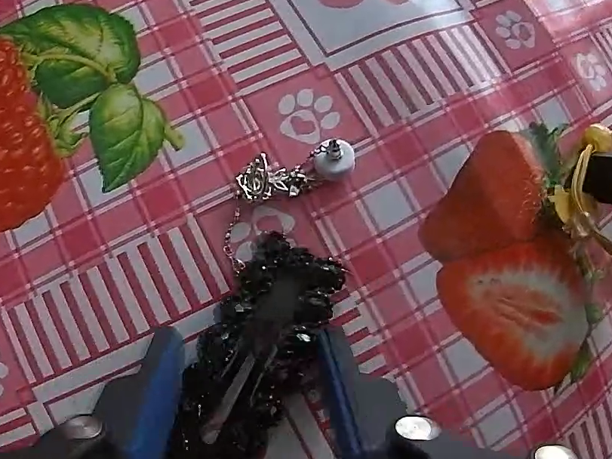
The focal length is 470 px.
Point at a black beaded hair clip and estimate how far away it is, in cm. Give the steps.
Pixel: (255, 356)
Opposite edges: (197, 341), (288, 393)
Apparent span = sqrt((288 - 197)^2 + (393 - 341)^2) = 105 px
Physical span ≈ 2.8 cm
Depth = focal length * physical span / apparent span = 470 * 2.8 / 105 = 12.5 cm
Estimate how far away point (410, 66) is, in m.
0.146
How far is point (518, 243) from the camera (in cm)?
13.3
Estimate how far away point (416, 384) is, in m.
0.126
